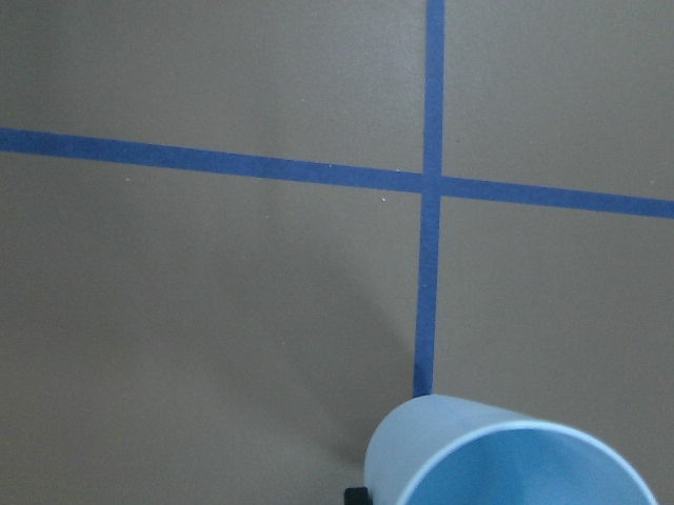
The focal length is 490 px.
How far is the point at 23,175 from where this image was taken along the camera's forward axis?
20.6 centimetres

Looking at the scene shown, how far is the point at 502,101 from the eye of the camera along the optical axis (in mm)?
253

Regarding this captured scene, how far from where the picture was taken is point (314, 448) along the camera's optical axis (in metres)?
0.22

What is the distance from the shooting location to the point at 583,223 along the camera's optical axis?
0.26 m

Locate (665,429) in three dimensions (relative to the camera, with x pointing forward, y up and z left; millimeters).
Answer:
(261, -94, -176)

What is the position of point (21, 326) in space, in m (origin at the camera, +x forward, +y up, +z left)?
(0.203, -0.030, 0.131)

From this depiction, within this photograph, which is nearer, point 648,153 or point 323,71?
point 323,71

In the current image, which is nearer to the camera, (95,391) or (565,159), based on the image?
(95,391)

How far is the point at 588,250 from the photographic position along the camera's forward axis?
0.847 feet

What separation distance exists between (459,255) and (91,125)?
0.591ft

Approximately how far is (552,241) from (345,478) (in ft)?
0.52

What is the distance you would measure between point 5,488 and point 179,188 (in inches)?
5.61

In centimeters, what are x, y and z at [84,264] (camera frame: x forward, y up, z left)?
(20.9, -0.4, 10.8)

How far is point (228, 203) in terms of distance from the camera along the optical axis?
8.76 inches

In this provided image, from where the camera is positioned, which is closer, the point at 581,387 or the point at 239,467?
the point at 239,467

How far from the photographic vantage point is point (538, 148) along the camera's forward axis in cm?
25.6

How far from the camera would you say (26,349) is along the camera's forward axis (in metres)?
0.20

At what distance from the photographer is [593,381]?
25.4 centimetres

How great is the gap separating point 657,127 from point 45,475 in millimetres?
347

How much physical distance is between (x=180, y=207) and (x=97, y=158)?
0.04 m

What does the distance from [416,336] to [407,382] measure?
0.02 meters
